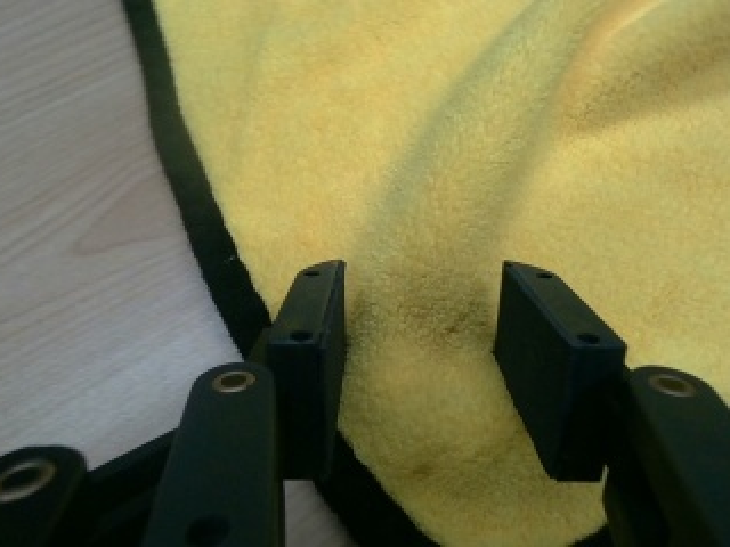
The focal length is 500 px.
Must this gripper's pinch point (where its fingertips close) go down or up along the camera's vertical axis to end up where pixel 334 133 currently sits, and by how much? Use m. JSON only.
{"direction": "up", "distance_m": 0.047}

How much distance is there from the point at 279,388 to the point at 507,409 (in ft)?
0.151

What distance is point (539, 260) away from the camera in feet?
0.363

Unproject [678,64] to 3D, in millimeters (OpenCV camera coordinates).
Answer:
(90, -60, 139)

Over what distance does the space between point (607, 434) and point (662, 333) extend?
3.7 cm

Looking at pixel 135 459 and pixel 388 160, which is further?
pixel 388 160

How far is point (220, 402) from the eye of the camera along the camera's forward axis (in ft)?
0.211

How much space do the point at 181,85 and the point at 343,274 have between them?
0.313 feet

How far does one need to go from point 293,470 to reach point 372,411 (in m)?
0.022

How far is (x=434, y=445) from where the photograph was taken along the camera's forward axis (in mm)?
91

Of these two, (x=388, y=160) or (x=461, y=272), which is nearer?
(x=461, y=272)

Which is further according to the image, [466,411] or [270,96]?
[270,96]

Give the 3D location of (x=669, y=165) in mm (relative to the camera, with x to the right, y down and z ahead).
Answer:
(77, -27, 123)

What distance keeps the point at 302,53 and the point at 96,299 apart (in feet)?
0.304

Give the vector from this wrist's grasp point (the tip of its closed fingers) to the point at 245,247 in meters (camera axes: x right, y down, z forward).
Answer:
(-0.042, -0.014, 0.009)

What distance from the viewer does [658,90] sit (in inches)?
5.38

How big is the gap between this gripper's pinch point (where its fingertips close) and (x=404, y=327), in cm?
1.2

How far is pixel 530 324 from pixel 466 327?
2.2 cm

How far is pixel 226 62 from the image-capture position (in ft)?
0.512

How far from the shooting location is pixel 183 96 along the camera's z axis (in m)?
0.151

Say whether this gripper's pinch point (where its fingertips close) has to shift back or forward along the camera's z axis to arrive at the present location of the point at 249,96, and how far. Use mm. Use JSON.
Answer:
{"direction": "forward", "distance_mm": 35}

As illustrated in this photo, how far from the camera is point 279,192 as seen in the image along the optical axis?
0.131 m

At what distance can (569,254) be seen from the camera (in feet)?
0.363

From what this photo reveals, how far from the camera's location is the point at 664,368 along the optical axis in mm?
71

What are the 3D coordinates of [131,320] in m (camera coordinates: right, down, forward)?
(-0.056, 0.011, 0.120)

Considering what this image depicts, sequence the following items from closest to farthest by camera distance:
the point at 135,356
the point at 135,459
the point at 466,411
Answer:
the point at 135,459 → the point at 466,411 → the point at 135,356

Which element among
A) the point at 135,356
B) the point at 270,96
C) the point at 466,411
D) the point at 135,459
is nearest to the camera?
the point at 135,459
